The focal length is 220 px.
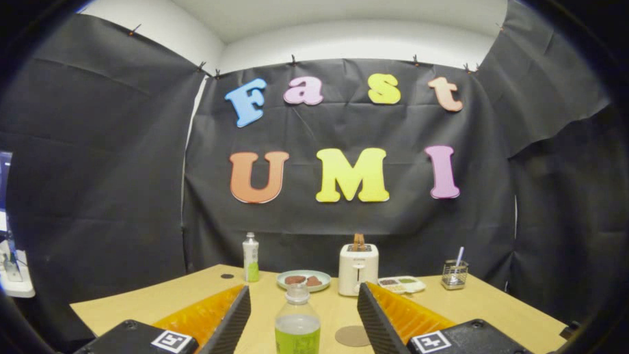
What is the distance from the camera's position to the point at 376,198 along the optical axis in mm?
932

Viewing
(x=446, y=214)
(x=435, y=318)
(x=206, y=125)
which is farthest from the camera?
(x=206, y=125)

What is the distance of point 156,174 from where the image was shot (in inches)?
32.77

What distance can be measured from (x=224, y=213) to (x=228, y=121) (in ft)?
1.891

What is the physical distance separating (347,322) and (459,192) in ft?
2.756

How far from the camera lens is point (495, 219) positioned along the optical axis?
0.800 metres

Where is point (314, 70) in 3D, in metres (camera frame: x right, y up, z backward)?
(0.003, 0.712, -1.137)

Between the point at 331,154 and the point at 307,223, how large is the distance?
0.376m

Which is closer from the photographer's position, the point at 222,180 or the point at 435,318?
the point at 435,318

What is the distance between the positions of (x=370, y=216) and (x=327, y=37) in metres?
1.436

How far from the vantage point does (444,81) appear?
986 millimetres

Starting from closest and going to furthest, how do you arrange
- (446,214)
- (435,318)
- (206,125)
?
(435,318) < (446,214) < (206,125)

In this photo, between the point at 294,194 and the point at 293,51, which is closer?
the point at 294,194

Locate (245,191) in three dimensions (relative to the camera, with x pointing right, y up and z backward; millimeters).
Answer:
(-333, -77, -1023)

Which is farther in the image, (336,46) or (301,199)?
(336,46)

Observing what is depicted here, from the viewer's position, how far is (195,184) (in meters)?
0.991

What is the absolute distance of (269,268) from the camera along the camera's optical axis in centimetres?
90.2

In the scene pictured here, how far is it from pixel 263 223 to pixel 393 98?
3.121ft

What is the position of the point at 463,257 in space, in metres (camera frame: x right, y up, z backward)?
(0.715, -0.411, -0.792)

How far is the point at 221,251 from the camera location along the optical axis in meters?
0.949

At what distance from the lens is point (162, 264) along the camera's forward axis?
765mm

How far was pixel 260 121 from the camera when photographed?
110.9cm

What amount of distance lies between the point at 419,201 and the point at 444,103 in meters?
0.632
